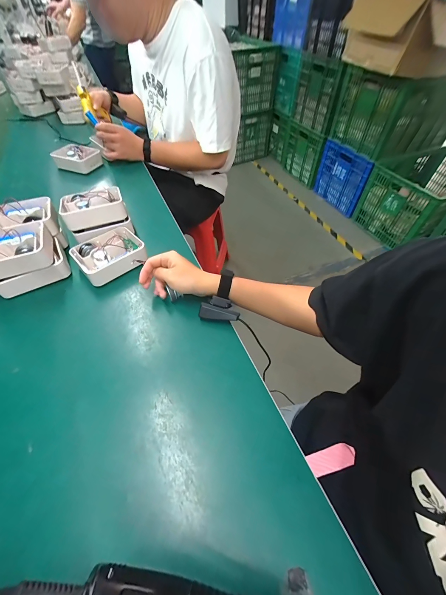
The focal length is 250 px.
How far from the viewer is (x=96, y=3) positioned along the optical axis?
0.746 meters

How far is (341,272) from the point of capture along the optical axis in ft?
4.687

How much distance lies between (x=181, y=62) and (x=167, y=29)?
7.9cm

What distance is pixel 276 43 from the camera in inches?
65.44

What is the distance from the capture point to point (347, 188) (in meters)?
1.624

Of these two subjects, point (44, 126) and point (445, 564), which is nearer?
point (445, 564)

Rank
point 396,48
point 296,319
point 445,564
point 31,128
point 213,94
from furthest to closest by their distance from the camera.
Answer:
point 396,48 → point 31,128 → point 213,94 → point 296,319 → point 445,564

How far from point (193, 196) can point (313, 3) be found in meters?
1.397

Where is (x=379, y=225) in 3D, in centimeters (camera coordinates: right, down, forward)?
(95.6, -44.0, 151.9)

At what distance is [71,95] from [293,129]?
1.448m

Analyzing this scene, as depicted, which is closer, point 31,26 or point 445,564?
point 445,564

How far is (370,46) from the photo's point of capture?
111.7 centimetres

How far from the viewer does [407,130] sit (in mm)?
1337

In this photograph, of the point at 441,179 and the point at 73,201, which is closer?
the point at 73,201

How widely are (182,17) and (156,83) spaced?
183 mm

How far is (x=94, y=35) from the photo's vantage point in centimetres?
155.6

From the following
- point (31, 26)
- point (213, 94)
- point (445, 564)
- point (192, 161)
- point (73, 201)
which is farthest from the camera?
point (31, 26)

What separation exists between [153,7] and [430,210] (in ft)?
4.731

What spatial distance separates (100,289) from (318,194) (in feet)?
5.707

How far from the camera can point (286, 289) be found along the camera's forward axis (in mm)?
448

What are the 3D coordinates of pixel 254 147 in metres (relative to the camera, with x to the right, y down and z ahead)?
(0.261, -1.238, 2.051)

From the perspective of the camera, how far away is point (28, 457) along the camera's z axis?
13.14 inches

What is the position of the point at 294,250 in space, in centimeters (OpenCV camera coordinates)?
(44.3, -29.3, 155.0)
